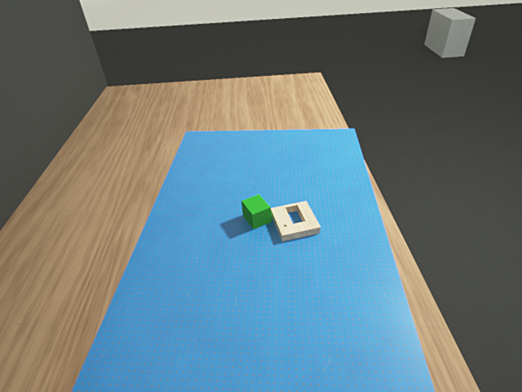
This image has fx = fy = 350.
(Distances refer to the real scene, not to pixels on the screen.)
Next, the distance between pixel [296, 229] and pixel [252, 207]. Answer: 3.1 inches
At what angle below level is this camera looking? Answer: 39 degrees
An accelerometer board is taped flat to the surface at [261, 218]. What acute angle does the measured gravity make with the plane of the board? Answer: 0 degrees
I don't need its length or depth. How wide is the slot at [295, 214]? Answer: 0.9 inches
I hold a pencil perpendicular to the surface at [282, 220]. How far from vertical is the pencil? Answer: 0 degrees
